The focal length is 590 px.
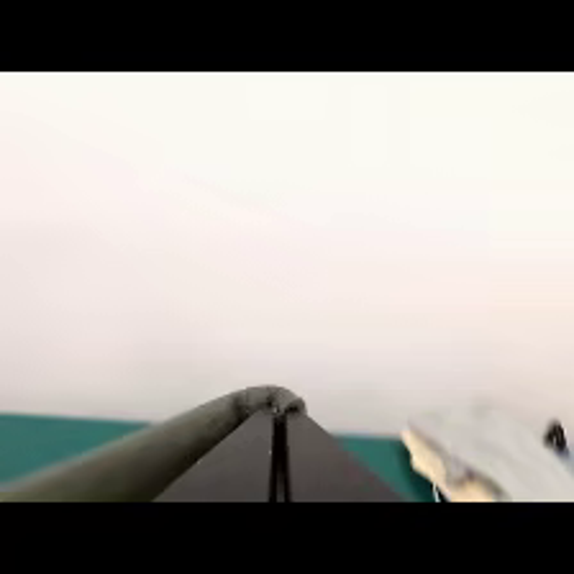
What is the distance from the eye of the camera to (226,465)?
0.382ft

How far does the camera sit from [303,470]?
0.115 meters

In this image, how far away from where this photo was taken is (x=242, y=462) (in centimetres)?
11.8

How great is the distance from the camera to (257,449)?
0.410 ft

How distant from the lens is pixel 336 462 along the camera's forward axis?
0.117m

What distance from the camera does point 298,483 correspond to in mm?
112

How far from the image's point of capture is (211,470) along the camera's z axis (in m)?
0.115

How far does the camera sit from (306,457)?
0.120 meters
